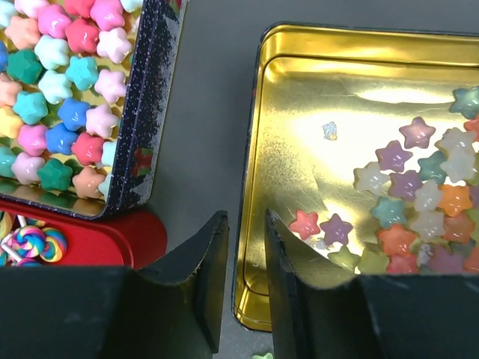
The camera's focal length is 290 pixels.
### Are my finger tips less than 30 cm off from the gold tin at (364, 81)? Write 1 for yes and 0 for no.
1

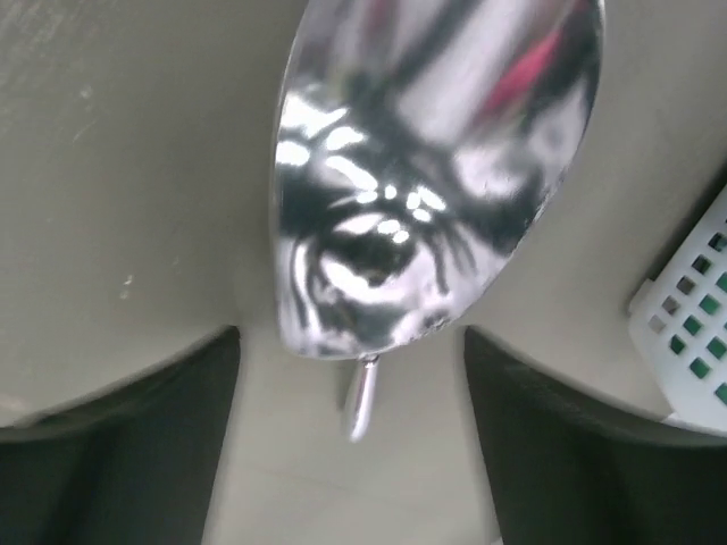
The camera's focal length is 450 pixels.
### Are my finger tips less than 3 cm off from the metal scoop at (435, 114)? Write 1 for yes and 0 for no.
0

